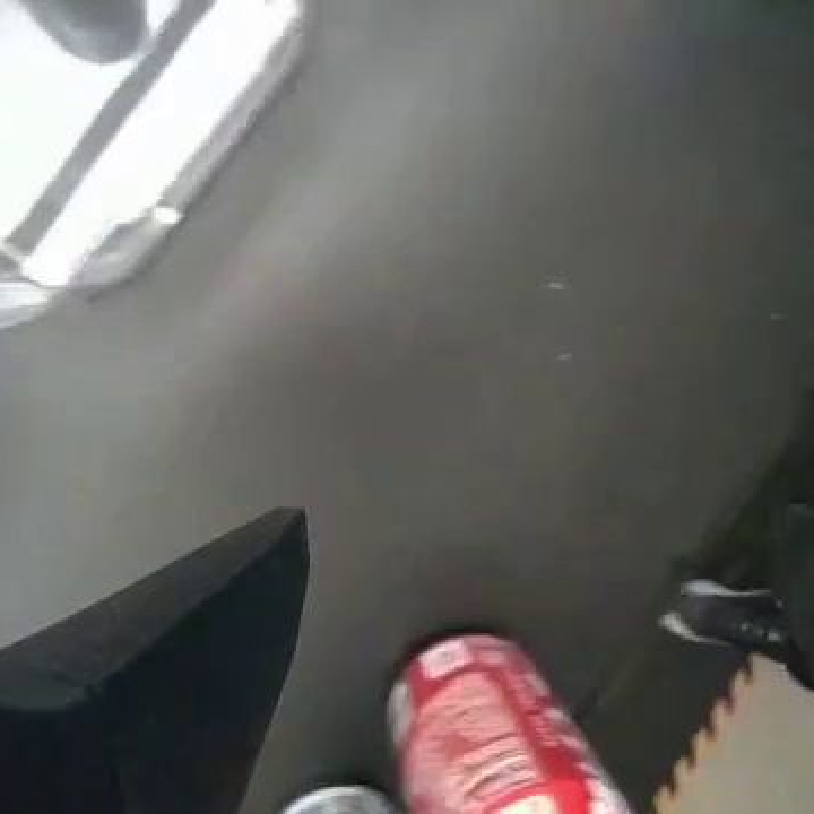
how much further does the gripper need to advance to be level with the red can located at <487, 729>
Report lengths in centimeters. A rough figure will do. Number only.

10

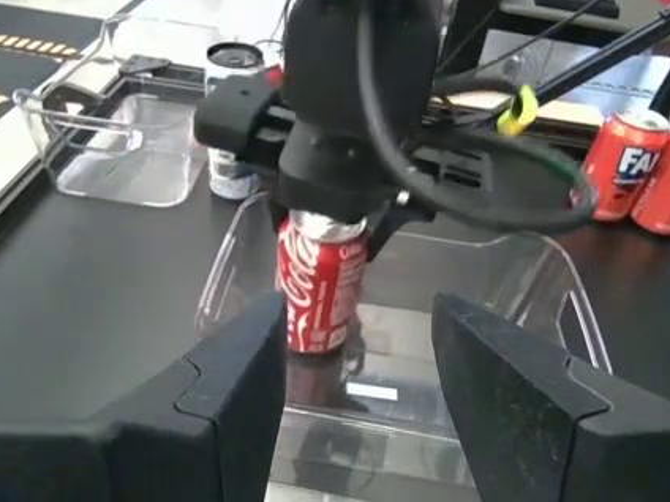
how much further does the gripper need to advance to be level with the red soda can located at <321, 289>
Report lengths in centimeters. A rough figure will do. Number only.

23

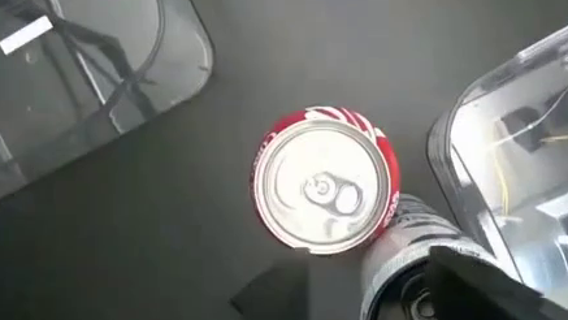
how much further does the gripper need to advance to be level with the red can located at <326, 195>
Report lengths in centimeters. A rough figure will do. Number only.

6

